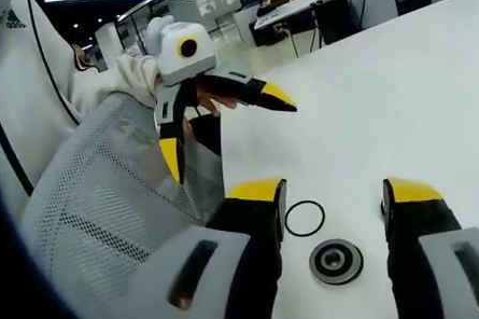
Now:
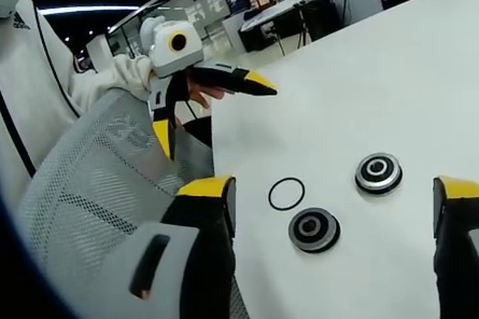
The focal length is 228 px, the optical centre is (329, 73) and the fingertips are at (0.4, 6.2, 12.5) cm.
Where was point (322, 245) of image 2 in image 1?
[345, 279]
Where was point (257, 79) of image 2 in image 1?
[275, 93]
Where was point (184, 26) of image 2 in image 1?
[195, 30]
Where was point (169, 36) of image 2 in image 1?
[178, 41]
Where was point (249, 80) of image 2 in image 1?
[266, 93]
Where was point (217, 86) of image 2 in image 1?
[230, 96]
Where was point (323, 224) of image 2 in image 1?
[347, 258]
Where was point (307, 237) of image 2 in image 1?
[329, 271]
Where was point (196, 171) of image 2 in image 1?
[205, 184]
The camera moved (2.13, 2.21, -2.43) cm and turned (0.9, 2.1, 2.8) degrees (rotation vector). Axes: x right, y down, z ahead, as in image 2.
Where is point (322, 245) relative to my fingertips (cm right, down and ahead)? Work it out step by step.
Same point in image 1: (345, 279)
Lens distortion: too large to triangulate
Depth by eye ≈ 14.1 cm
Right of the camera ≈ -0.6 cm
Down from the camera ≈ 13.4 cm
Offset = (right, down, depth) - fingertips = (-0.6, 13.4, 14.1) - (0.4, 6.2, 12.5) = (-1.0, 7.2, 1.6) cm
Between the fingers? no
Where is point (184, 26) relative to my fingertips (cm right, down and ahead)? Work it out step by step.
Same point in image 1: (195, 30)
Lens distortion: too large to triangulate
Depth by eye ≈ 24.9 cm
Right of the camera ≈ -18.8 cm
Down from the camera ≈ -6.1 cm
Offset = (right, down, depth) - fingertips = (-18.8, -6.1, 24.9) - (0.4, 6.2, 12.5) = (-19.2, -12.3, 12.4) cm
Between the fingers? no
